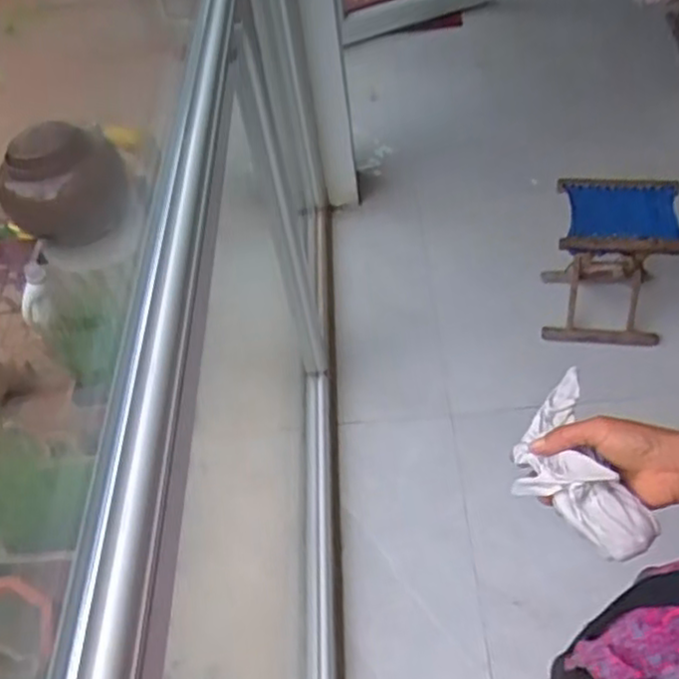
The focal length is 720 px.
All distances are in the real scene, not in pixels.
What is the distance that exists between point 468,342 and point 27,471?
113.7 cm

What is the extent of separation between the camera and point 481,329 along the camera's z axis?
1984 millimetres

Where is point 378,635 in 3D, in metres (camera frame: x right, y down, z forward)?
(0.083, 0.624, 1.499)

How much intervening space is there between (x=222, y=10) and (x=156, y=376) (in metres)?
0.678

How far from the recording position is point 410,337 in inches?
77.18

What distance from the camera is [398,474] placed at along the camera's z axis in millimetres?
1716

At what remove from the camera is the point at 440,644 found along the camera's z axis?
4.845 ft

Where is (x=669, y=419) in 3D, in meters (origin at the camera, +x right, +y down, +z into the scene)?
(0.832, 0.202, 1.798)

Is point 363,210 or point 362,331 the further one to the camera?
point 363,210

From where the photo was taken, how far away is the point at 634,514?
1.844ft

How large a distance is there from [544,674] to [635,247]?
3.157 feet

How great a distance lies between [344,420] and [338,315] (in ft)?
1.192

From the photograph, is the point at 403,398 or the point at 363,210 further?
the point at 363,210

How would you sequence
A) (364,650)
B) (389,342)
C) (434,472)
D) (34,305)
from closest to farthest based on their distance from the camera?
(364,650), (434,472), (389,342), (34,305)

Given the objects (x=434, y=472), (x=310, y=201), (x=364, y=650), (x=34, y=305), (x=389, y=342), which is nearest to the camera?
(x=364, y=650)

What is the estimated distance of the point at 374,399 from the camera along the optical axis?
71.72 inches

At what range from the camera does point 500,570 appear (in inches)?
59.23

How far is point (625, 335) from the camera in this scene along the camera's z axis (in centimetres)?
187.6

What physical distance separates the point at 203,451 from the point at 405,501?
0.510m

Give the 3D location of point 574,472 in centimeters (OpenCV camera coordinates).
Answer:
(19.1, 10.8, 57.7)

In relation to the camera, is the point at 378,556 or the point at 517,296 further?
the point at 517,296

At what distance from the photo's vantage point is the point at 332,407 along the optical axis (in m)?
1.888

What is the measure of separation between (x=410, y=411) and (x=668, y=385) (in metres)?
0.664
